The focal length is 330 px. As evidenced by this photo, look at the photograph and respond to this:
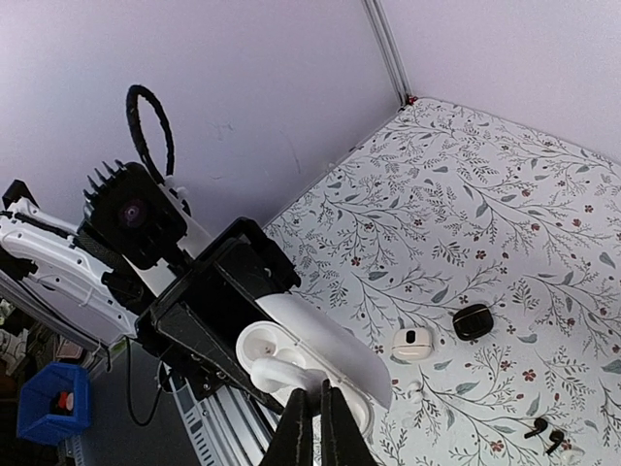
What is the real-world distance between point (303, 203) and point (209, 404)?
445mm

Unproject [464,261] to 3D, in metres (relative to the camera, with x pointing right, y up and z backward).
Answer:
(0.232, -0.046, -0.467)

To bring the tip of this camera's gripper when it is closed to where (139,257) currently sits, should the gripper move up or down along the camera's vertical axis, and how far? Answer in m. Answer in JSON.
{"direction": "up", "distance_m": 0.039}

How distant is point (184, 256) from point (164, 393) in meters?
0.50

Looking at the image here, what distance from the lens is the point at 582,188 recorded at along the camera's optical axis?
1.419 feet

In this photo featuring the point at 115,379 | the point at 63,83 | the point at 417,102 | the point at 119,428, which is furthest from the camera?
the point at 417,102

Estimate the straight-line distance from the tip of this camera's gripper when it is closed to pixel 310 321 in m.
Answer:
0.03

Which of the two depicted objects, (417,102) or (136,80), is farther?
(417,102)

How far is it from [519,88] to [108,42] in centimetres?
77.6

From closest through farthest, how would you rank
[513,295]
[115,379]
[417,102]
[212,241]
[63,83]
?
[212,241] → [513,295] → [63,83] → [115,379] → [417,102]

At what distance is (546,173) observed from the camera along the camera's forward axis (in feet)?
1.60

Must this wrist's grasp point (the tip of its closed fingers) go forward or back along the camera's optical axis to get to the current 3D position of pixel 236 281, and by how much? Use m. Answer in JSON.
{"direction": "forward", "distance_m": 0.067}

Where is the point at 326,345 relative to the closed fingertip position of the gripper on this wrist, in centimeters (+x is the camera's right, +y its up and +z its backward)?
(0.4, 1.3, -1.8)

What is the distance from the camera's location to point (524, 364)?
33.6cm

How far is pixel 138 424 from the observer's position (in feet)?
1.68

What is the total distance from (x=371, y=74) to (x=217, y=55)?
1.303 feet

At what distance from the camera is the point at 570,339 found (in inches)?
12.69

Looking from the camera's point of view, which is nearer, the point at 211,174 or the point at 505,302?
the point at 505,302

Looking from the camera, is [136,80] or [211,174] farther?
[211,174]

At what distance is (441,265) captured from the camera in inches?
18.96

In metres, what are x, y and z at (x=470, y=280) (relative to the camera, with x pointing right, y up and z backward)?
(0.233, -0.072, -0.445)

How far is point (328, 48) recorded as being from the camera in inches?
26.63

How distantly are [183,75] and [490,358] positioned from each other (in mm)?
681

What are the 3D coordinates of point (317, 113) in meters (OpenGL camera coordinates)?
(0.014, 0.276, -0.743)

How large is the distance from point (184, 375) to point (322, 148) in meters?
0.69

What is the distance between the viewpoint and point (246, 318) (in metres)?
0.19

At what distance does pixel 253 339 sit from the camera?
0.437 ft
